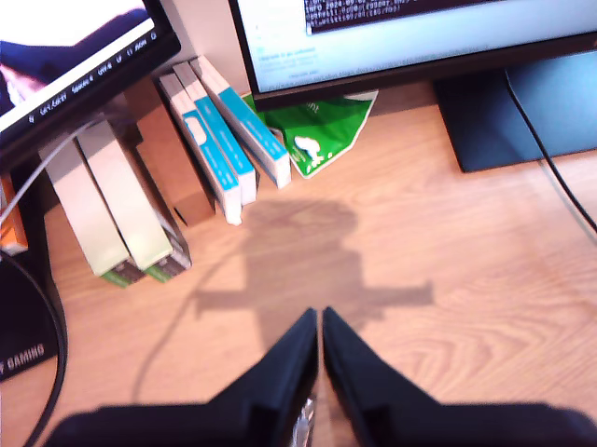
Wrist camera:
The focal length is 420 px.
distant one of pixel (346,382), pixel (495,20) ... Pixel (495,20)
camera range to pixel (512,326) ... 359 millimeters
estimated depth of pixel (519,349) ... 352 millimeters
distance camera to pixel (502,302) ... 367 millimeters
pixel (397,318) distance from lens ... 368 millimeters
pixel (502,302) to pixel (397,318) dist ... 91 millimeters
